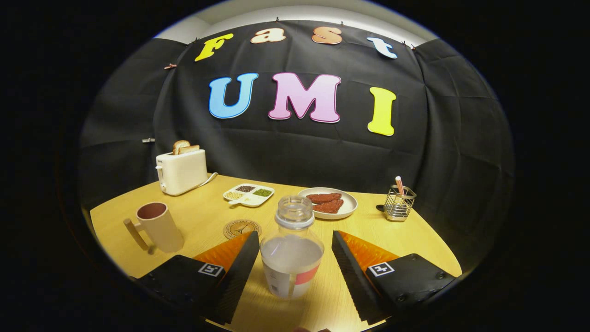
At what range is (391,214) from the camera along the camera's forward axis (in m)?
0.370

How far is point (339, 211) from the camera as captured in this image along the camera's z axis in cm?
42.8

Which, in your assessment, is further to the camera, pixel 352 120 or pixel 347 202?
pixel 352 120

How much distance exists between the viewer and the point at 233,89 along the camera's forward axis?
2.148 feet

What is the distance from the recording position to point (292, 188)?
2.018ft

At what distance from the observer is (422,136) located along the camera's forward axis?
0.636 meters

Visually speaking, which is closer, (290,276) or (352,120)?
(290,276)

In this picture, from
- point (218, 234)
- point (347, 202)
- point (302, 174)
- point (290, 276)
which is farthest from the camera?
point (302, 174)

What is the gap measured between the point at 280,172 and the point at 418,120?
862mm

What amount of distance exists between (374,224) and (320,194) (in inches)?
9.03

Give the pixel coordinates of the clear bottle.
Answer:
(292, 247)

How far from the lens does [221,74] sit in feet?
2.064

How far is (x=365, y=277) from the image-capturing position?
61 millimetres

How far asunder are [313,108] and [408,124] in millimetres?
536

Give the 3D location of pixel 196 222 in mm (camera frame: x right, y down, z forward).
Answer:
(-266, 151, 305)

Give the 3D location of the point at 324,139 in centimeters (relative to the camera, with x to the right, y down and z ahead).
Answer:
(12.2, -17.7, 69.4)

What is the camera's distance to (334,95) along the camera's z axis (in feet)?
2.082
